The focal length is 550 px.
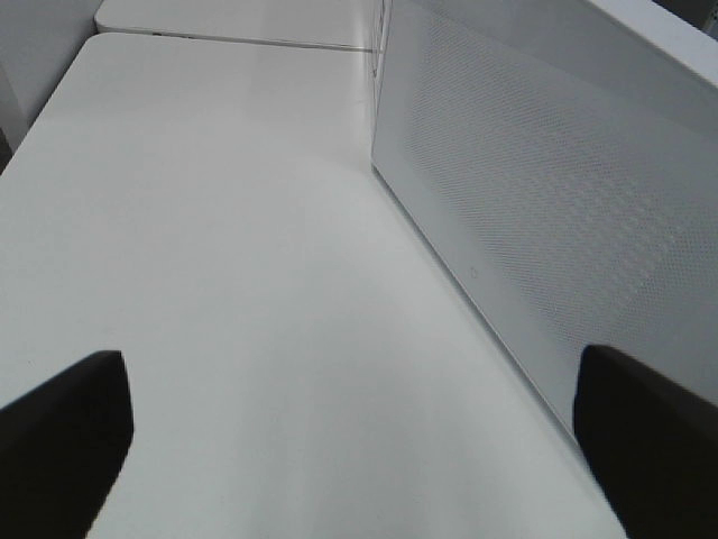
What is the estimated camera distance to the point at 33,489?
8.6cm

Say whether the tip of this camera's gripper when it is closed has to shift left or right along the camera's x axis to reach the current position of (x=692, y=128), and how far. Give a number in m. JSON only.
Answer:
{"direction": "right", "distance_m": 0.139}

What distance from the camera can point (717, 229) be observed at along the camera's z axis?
23.3cm

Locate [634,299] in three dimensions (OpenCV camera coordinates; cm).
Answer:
(14.1, 2.7, 28.3)

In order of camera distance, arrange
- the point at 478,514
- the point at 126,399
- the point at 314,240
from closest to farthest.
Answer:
1. the point at 126,399
2. the point at 478,514
3. the point at 314,240

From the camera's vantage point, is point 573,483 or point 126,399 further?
point 573,483

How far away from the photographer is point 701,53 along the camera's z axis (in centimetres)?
23.2

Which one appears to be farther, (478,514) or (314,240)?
(314,240)

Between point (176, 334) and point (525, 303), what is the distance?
0.24 metres

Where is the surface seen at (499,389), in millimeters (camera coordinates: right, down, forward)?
(98, 99, 383)

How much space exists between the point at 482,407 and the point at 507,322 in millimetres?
63

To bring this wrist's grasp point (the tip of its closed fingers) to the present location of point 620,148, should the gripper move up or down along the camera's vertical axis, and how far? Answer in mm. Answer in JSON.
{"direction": "up", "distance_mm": 78}

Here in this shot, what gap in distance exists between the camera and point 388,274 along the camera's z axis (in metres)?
0.45

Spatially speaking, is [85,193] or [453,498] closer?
[453,498]

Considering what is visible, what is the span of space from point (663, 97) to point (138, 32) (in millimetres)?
625

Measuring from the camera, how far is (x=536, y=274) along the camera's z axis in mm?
350

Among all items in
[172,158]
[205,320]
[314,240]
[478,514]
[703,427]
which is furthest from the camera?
[172,158]

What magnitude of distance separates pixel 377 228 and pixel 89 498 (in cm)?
38.7

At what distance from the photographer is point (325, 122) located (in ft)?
1.89

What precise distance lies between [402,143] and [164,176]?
0.22 meters

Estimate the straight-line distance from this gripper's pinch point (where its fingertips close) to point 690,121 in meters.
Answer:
0.20

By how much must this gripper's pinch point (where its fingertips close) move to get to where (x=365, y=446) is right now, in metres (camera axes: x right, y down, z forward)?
(0.005, 0.095, 0.230)

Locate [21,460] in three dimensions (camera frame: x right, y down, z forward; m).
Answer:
(-0.050, 0.032, 0.083)

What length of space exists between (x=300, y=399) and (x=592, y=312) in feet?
0.63

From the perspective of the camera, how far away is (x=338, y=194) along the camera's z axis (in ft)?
1.66

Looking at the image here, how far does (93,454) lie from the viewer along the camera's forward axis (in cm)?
10.4

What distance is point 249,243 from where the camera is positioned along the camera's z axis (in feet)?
1.51
